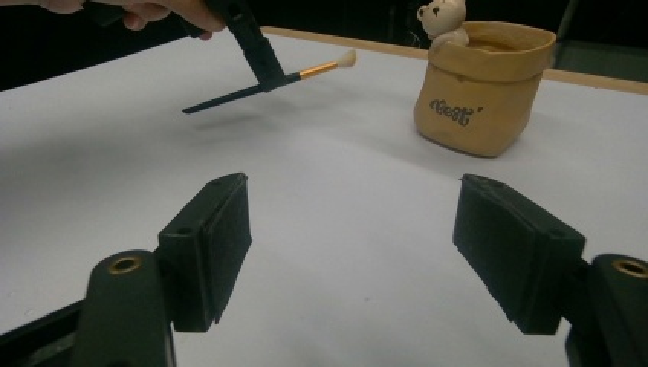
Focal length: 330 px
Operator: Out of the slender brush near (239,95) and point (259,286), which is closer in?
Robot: Point (259,286)
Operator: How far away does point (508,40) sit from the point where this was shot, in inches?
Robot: Approx. 10in
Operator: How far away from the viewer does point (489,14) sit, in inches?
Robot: Approx. 59in
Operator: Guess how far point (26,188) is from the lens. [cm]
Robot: Approx. 26cm
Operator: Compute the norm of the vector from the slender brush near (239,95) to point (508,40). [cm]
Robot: Approx. 22cm
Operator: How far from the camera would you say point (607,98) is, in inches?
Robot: Approx. 12in
